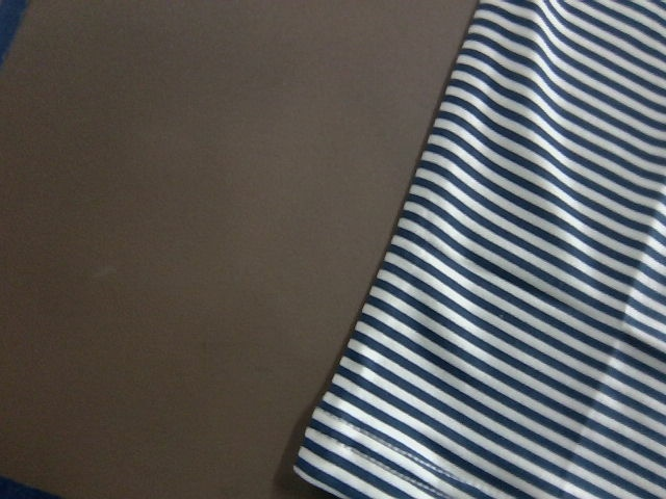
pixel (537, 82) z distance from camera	8.1 inches
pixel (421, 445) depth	7.3 inches
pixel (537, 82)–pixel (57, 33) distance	7.9 inches
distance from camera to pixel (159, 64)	7.8 inches
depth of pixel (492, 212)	7.8 inches
